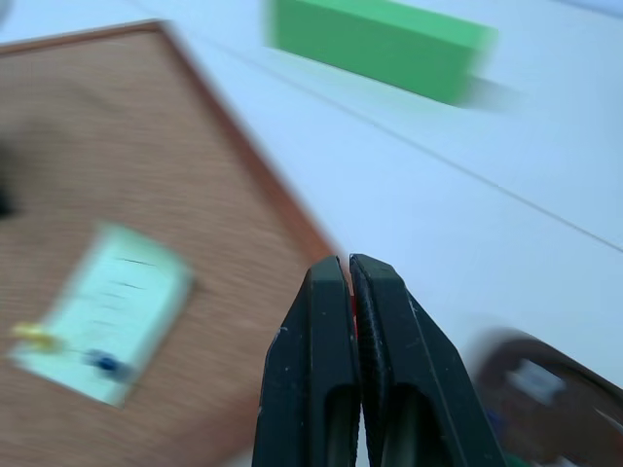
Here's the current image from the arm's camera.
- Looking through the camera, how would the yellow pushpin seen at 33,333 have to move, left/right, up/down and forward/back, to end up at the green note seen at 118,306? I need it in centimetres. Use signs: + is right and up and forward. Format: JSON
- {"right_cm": 3.3, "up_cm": 1.0, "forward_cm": 1.0}
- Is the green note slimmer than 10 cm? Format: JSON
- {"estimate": true}
